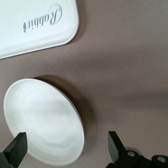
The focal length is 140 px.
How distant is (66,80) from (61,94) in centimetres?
2.7

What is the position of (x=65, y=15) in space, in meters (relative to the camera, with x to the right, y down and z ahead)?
(-0.029, -0.105, 0.209)

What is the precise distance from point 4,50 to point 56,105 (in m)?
0.160

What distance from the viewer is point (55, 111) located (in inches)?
10.84

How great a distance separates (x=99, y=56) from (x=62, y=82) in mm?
83

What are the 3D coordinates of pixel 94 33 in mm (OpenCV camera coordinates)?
(15, -76, 205)

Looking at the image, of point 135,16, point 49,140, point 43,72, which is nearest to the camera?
point 135,16

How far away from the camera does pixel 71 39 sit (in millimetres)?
216

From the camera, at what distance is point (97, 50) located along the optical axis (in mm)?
211

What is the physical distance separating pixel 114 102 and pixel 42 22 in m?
0.179

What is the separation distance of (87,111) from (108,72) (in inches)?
3.20

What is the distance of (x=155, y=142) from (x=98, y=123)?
0.093 meters

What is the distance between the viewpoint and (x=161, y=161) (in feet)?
0.311

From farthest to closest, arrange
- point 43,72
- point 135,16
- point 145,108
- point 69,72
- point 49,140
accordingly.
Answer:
point 49,140, point 43,72, point 69,72, point 145,108, point 135,16

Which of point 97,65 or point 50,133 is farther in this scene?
point 50,133

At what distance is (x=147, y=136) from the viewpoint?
0.223 meters

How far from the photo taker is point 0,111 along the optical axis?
0.357 meters

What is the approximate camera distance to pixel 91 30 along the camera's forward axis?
205 mm

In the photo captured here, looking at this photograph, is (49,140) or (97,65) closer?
(97,65)

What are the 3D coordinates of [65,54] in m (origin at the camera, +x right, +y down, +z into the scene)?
(-0.032, -0.050, 0.233)

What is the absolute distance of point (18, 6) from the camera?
0.235 m

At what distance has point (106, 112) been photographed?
0.778 ft
